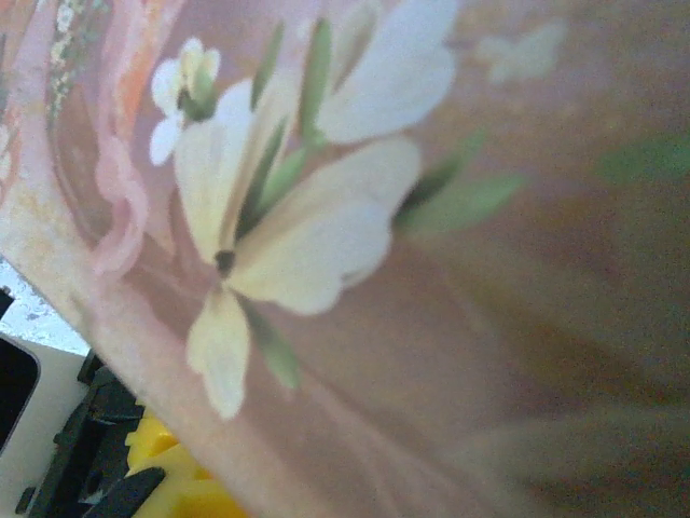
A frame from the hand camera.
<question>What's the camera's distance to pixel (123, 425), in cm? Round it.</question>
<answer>The camera is 13 cm from pixel (123, 425).</answer>
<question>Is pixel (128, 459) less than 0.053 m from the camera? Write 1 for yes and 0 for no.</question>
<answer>0</answer>
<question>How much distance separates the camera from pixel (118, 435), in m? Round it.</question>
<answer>Roughly 0.13 m.</answer>
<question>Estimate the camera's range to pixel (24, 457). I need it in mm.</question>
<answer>Around 135 mm.</answer>
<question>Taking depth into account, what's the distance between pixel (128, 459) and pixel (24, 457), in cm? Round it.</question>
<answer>About 5 cm apart.</answer>
